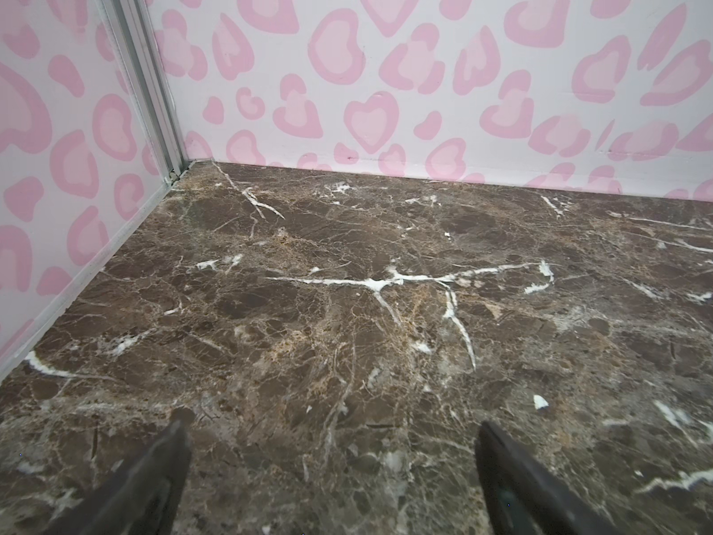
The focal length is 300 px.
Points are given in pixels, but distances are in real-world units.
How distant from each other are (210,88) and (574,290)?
477 mm

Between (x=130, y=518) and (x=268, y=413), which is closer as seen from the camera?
(x=130, y=518)

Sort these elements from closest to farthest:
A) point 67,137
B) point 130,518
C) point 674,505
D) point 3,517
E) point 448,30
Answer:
point 130,518 → point 3,517 → point 674,505 → point 67,137 → point 448,30

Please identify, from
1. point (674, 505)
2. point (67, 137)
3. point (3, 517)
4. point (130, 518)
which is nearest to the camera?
point (130, 518)

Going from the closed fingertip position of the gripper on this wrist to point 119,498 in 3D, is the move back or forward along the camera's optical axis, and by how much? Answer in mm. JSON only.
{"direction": "back", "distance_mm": 33}

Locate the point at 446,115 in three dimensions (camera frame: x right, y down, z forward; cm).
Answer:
(11.7, -18.9, 41.1)

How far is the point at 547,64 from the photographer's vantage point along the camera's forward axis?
14.85 inches

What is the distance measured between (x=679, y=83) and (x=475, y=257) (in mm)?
329

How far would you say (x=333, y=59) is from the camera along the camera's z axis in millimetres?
369

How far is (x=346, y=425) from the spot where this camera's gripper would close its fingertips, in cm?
10.8

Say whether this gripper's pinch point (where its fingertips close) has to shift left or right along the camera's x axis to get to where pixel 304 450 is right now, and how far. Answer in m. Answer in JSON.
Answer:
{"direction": "left", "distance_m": 0.022}

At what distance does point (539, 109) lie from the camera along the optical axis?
40.7 cm

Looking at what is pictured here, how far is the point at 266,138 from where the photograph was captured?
0.428 metres

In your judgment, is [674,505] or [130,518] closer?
[130,518]

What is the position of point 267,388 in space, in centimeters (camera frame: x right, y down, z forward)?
(-6.2, 7.8, 20.1)

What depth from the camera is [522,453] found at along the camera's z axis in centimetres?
8.1

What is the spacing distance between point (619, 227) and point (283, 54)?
447 mm

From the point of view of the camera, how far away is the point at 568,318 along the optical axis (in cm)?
27.5

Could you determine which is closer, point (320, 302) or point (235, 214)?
point (320, 302)

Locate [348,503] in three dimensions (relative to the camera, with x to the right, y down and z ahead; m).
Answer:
(-0.005, 0.121, 0.165)

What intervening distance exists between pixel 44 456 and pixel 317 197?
0.313 metres

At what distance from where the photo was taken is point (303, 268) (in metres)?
0.285

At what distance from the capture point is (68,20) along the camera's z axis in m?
0.271

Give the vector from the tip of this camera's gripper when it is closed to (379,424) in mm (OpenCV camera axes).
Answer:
(24, 44, 102)

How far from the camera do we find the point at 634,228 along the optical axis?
382mm

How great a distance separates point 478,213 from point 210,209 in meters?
0.320

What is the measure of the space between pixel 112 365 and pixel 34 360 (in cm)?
5.6
